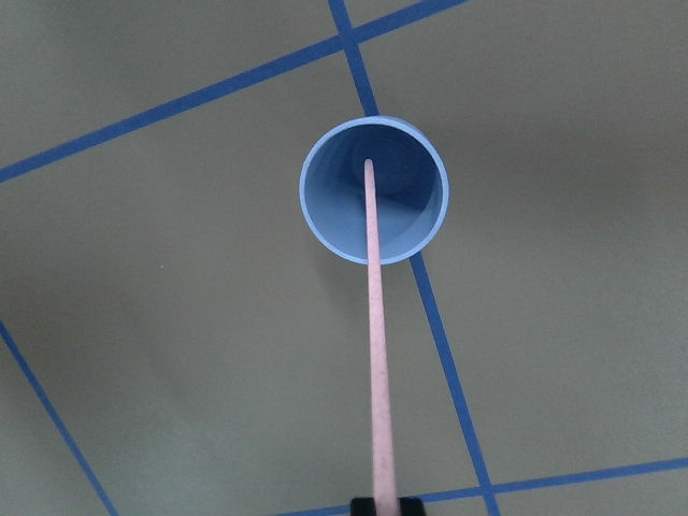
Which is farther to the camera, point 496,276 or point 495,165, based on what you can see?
point 496,276

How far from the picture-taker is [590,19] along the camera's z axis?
0.308 m

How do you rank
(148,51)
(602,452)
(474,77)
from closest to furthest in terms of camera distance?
(474,77) → (148,51) → (602,452)

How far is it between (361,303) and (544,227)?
0.492ft

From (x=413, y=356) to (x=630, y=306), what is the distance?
0.168m

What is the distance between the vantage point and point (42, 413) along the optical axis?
50.6 cm

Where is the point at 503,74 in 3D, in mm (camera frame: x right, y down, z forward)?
(104, -120, 327)

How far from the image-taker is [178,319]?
1.437 ft

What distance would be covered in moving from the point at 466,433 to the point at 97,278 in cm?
35.0

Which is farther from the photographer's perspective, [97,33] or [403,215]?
[97,33]

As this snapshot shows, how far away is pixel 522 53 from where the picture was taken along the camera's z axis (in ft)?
1.052

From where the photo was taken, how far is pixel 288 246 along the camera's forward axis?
396mm

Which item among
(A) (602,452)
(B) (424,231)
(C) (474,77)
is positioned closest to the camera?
(B) (424,231)

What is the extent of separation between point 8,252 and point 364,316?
0.323 meters

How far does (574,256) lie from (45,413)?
0.519 meters

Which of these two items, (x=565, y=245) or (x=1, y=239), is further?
(x=1, y=239)

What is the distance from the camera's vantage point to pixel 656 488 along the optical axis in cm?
42.0

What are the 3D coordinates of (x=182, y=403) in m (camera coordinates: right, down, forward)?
(-0.155, 0.140, 0.472)

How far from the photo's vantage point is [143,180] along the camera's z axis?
0.396m

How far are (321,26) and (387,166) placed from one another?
0.340 feet

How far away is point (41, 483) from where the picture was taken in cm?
54.5

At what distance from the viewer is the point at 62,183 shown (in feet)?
1.339

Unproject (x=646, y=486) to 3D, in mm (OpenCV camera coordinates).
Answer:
(257, 196, 421)
